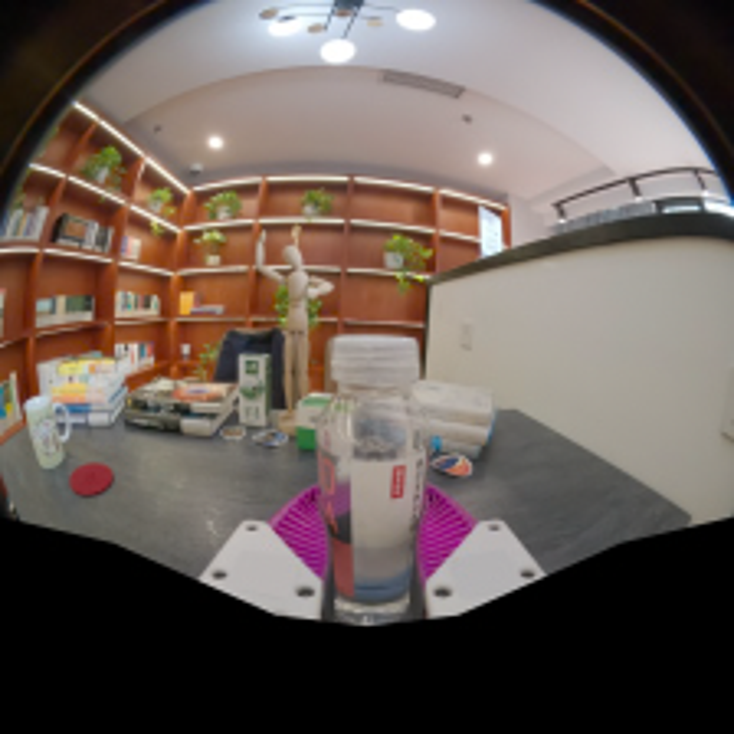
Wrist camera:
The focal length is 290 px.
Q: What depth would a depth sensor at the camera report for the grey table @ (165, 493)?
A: 0.25 m
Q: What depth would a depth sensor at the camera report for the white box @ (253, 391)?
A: 0.48 m
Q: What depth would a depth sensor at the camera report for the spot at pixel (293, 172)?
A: 2.04 m
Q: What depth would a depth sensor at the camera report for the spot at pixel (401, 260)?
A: 2.26 m
